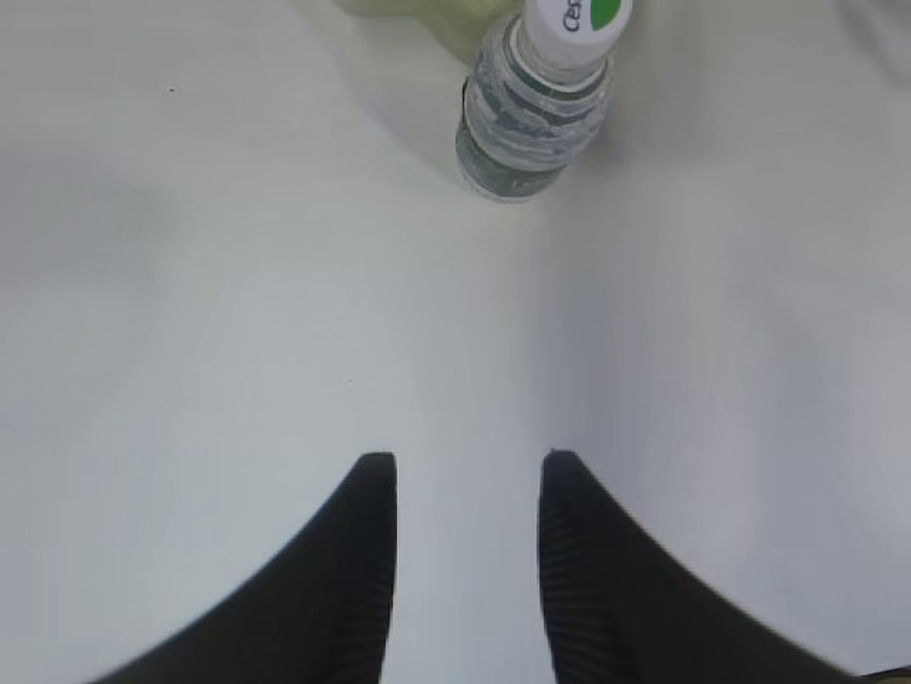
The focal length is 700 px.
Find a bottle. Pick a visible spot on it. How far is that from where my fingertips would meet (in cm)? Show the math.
Where the fingertips would meet: pixel (471, 525), depth ≈ 12.0 cm
Bottle: pixel (538, 86), depth ≈ 25.3 cm
Forward = object depth − fingertip depth = 25.3 − 12.0 = 13.3 cm
Right of the fingertips ≈ 2.7 cm
Down from the fingertips ≈ -11.9 cm
Distance = √(forward² + right² + down²) = √(13.3² + 2.7² + (-11.9)²) = 18.0 cm
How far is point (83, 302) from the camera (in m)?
0.380
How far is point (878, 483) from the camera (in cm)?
39.9
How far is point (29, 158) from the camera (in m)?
0.382
